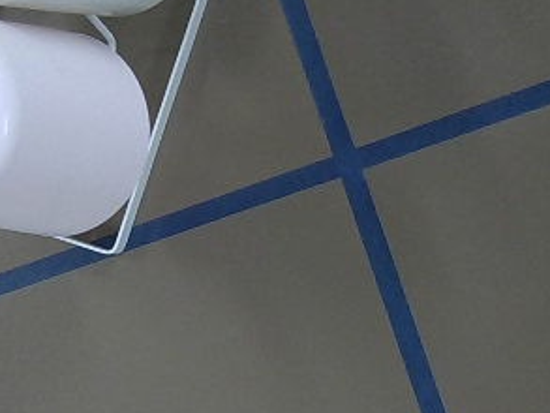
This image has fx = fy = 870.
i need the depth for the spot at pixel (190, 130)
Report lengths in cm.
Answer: 40.1 centimeters
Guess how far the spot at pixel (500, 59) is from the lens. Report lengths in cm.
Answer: 39.0 centimeters
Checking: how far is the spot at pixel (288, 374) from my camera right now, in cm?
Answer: 39.1 centimeters
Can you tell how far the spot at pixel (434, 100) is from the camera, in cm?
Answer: 39.2 centimeters
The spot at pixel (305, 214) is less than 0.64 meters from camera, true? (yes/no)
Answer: yes
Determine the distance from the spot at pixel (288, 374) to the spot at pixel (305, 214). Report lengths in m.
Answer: 0.072 meters
